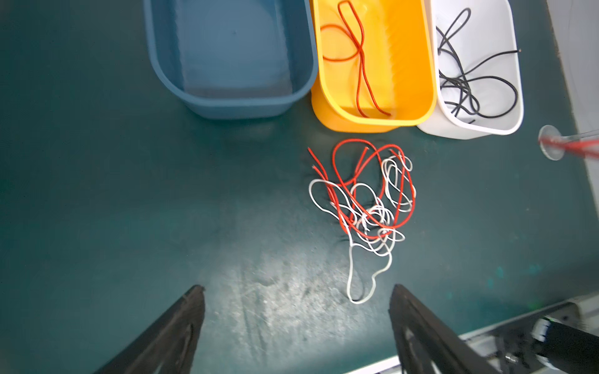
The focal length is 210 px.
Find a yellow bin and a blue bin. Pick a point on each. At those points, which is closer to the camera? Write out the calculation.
Yellow bin: pixel (400, 68), depth ≈ 32.0 cm
Blue bin: pixel (234, 51), depth ≈ 27.1 cm
Depths: 27.1 < 32.0
Answer: blue bin
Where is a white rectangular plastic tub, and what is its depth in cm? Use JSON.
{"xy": [487, 35], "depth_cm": 35.9}
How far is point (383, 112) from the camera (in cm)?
31.6
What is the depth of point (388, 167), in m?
0.31
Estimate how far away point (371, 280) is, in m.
0.28
